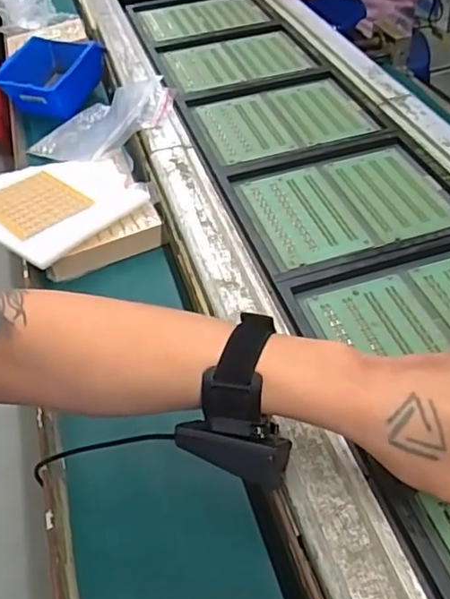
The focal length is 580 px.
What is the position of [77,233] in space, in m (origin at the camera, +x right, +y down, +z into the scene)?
(-0.149, -0.067, 0.594)

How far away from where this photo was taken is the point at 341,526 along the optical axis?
0.344 m

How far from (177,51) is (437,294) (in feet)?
1.841

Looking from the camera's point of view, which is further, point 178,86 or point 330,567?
point 178,86

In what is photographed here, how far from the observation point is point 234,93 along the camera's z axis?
737mm

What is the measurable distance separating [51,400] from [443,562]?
0.828ft

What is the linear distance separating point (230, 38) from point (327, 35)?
143 mm

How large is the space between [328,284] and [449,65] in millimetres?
2014

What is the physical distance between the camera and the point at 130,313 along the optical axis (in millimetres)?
360

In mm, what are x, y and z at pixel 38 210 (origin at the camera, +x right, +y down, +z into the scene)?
(-199, -96, 630)

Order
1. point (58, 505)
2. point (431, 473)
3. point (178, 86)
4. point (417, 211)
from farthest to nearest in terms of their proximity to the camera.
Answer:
point (178, 86), point (417, 211), point (58, 505), point (431, 473)

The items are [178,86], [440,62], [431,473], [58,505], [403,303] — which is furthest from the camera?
[440,62]

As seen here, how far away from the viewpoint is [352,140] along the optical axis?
0.640 meters

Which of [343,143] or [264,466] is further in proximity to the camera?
[343,143]

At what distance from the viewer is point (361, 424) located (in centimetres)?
32.2

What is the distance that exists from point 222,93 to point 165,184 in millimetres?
203

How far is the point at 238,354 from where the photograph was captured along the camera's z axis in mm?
342

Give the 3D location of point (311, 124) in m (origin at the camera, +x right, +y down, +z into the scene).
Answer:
(0.103, -0.208, 0.683)

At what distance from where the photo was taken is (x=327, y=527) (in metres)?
0.344

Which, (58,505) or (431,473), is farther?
(58,505)

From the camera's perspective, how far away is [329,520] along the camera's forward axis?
13.66 inches

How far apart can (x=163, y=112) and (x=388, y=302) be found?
0.383m

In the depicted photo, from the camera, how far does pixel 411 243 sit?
0.517 meters
